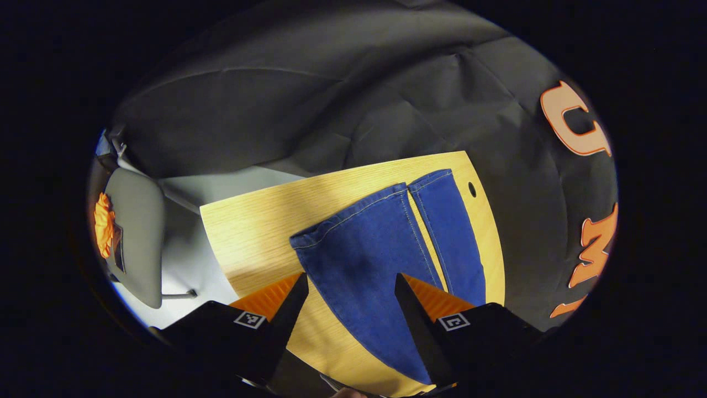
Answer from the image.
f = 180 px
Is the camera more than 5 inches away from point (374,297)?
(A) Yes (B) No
A

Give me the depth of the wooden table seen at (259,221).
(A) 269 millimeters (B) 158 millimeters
B

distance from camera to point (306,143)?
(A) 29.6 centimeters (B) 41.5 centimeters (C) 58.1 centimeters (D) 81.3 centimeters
D

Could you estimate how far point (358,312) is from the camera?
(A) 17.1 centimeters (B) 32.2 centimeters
A

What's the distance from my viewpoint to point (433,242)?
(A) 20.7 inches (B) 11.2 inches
B

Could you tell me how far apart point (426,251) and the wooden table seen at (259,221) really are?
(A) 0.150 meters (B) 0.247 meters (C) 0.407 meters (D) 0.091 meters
B

